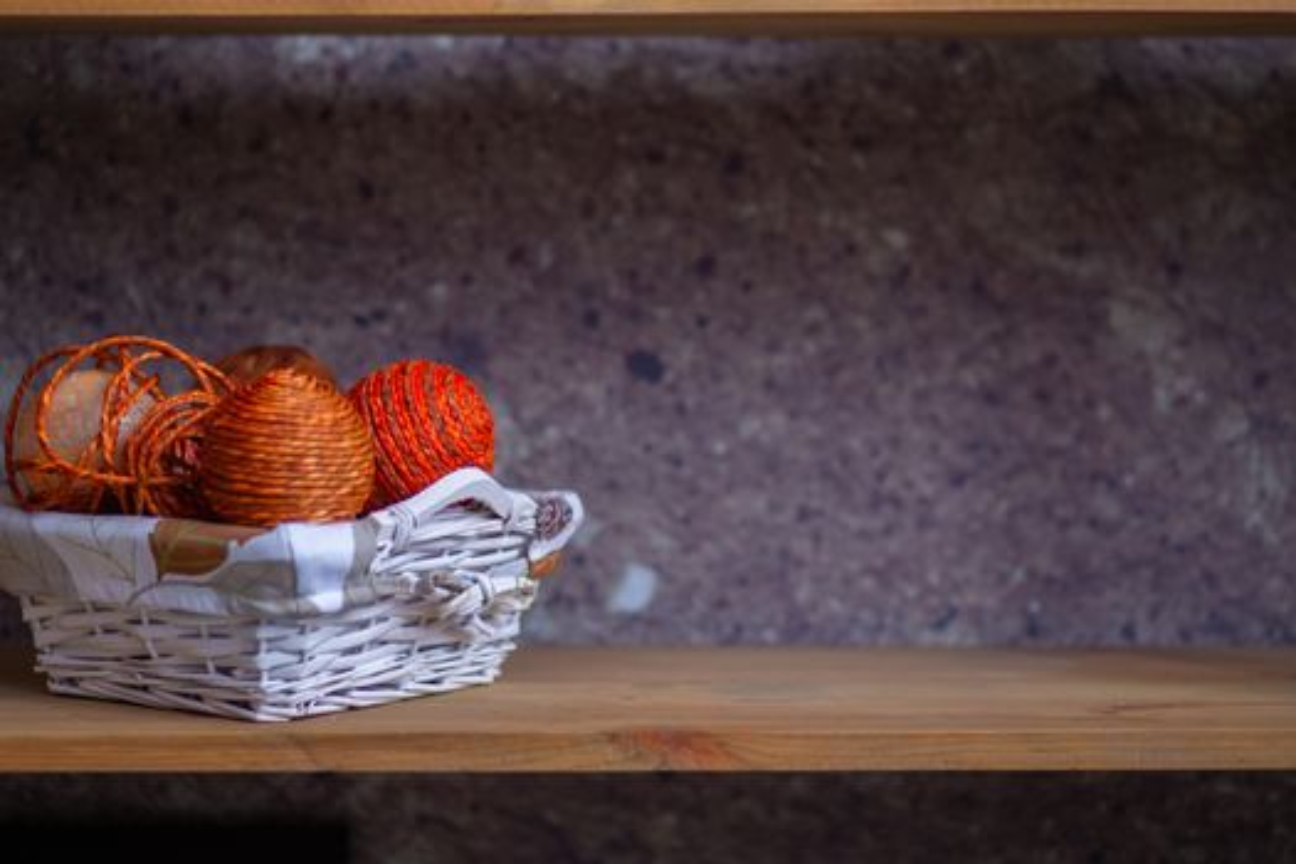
Please determine whether the orange braided ball at (285,452) is closer to the camera than the spot at pixel (1117,198). Answer yes or no.
=> yes
What depth does the camera see the red and orange yarn ball at (423,425) at in m?
=> 1.24 m
how far away is the spot at pixel (270,188) from the camera in this shot
(Unit: m)
=> 1.45 m
The spot at pixel (20,104) — depth in m?
=> 1.44 m
Range to the spot at pixel (356,472) in m?
=> 1.19 m
need distance the orange braided ball at (285,452) to the red and orange yarn ball at (423,425)
(Unit: m)
=> 0.10 m
